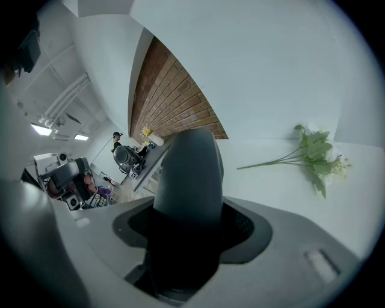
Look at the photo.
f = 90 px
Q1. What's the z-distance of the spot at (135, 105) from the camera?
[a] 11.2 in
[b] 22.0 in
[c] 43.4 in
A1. c

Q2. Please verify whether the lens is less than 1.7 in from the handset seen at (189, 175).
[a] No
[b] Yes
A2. a

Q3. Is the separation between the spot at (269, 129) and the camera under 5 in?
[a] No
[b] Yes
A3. a

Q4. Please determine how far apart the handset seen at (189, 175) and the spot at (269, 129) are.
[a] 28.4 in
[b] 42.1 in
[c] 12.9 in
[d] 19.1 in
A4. c

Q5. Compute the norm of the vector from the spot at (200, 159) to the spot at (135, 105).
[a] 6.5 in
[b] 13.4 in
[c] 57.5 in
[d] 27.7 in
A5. c

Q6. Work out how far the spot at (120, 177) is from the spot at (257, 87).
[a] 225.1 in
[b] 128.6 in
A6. a

